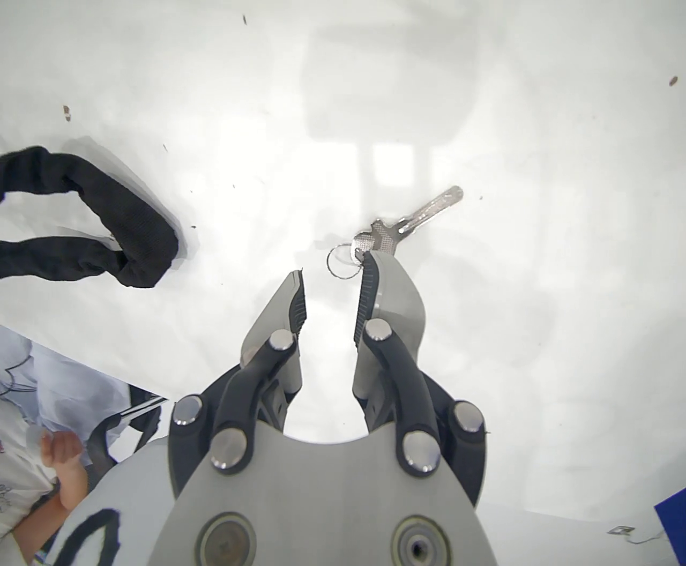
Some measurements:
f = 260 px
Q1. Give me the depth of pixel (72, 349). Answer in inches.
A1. Roughly 11.8in from the viewpoint.

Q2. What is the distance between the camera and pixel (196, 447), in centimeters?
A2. It's 6.1cm away.

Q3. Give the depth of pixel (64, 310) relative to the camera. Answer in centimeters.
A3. Maybe 25.9cm.

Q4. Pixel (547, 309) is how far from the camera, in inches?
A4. The depth is 5.3in.

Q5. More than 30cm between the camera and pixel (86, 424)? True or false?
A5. True.

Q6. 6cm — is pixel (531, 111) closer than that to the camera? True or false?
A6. False.

